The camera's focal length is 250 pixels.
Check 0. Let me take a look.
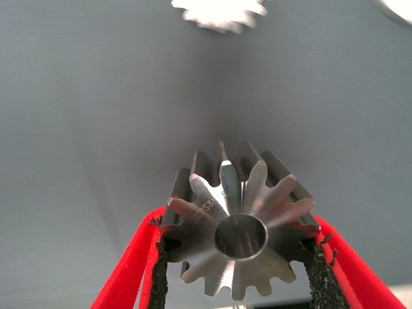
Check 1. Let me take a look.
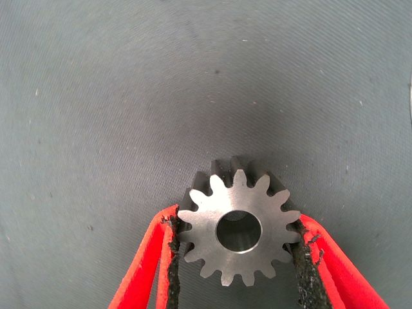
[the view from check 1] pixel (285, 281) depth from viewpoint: 11.8 cm
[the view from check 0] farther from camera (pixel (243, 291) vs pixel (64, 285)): Pixel (64, 285)
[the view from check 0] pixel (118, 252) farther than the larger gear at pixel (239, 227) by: 15.1 cm
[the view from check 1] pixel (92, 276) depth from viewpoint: 11.8 cm
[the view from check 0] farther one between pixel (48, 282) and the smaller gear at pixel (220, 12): Pixel (48, 282)
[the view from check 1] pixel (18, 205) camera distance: 11.0 cm
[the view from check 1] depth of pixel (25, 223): 11.2 cm
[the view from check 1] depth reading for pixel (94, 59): 9.8 cm
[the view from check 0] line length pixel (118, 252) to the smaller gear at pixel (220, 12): 21.0 cm
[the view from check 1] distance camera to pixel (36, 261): 11.5 cm
